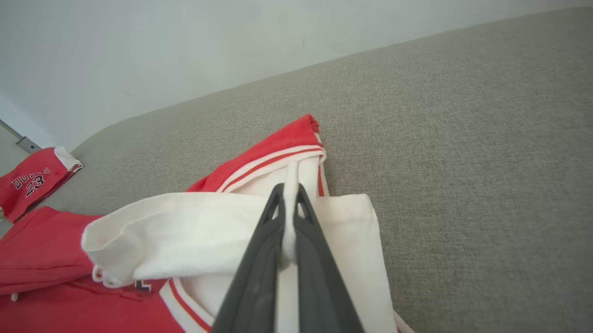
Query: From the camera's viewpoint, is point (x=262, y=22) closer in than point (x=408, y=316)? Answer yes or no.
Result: no
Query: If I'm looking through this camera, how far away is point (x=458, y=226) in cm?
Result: 12.6 centimeters
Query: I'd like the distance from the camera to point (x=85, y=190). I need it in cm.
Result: 30.5 centimeters
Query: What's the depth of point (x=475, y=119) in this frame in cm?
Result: 16.6 centimeters
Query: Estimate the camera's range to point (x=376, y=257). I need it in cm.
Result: 12.7 centimeters
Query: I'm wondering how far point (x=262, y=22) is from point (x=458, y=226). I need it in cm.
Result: 52.0 centimeters
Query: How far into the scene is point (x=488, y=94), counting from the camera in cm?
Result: 17.7 centimeters
